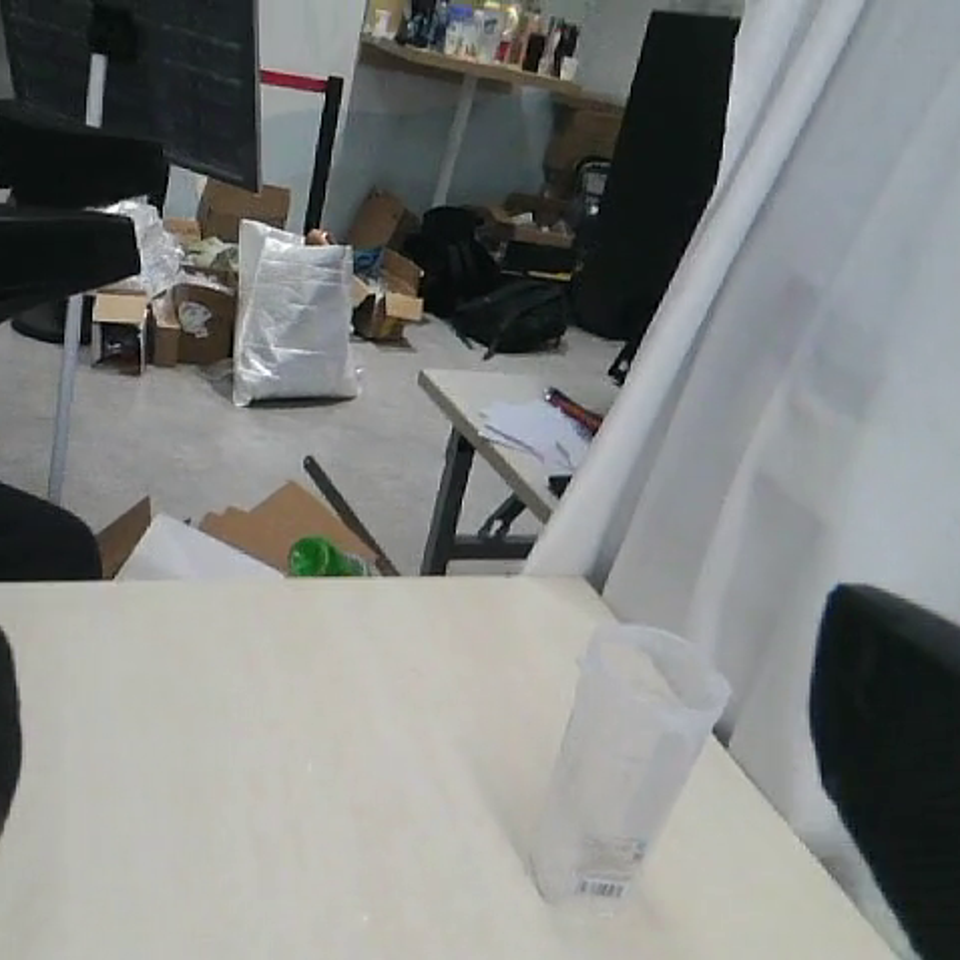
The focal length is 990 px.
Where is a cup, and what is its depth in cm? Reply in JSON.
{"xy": [649, 703], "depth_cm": 55.9}
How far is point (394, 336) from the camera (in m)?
4.170
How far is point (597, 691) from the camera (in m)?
0.582
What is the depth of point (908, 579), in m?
0.670
